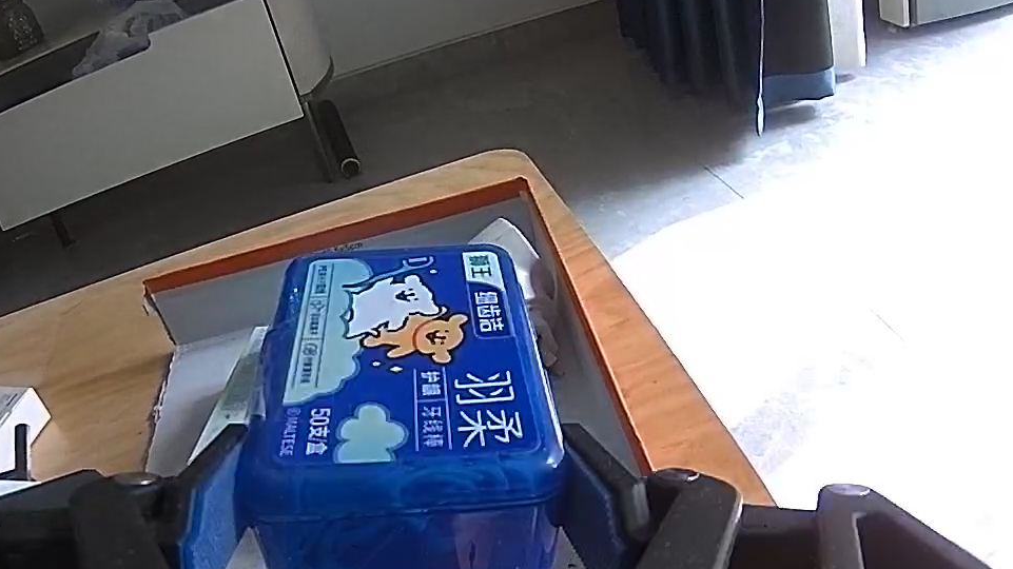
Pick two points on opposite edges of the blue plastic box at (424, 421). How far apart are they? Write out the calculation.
True span ≈ 4.9 cm
Edge pixels: (251, 428), (554, 416)
Apparent span = √((554 - 251)² + (428 - 416)²) = 303 px
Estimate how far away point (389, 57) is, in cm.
175.0
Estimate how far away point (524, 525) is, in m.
0.116
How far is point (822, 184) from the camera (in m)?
1.060
